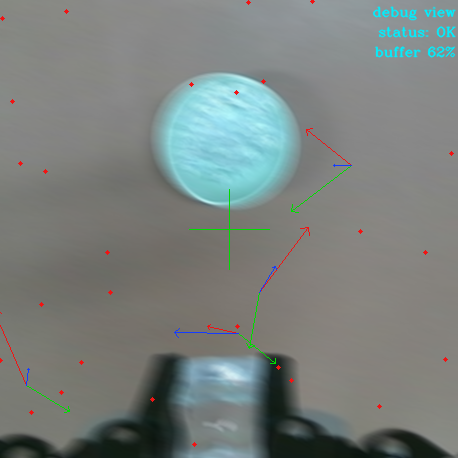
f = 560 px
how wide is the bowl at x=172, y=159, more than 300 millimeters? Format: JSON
{"result": false}
